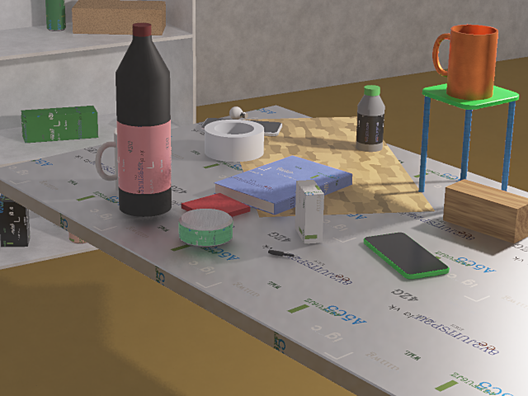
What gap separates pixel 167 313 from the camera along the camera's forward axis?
3.00 metres

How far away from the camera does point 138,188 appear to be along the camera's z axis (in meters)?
1.96

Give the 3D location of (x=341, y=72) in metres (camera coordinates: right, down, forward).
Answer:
(0.322, -0.525, 5.011)

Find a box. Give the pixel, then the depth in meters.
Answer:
(309, 211), 1.860 meters

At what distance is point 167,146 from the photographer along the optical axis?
1.96 meters

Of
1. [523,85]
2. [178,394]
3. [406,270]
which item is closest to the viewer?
[406,270]

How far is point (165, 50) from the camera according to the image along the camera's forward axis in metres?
3.47

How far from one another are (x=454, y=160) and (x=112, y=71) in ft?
4.21

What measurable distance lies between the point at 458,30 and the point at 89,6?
152.8cm

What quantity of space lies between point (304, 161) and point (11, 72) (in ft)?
4.75

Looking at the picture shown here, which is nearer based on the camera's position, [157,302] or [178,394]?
[178,394]

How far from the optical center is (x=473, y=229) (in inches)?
76.53

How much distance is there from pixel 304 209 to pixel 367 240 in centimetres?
11.1

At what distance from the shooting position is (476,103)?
197.0 cm

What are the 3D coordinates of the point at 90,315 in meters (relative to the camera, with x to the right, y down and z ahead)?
(-0.431, 0.292, 2.977)

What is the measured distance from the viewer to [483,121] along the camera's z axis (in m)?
4.57

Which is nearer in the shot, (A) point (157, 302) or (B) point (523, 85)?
(A) point (157, 302)

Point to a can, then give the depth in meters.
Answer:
(205,228), 1.846 meters

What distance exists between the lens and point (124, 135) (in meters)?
1.94
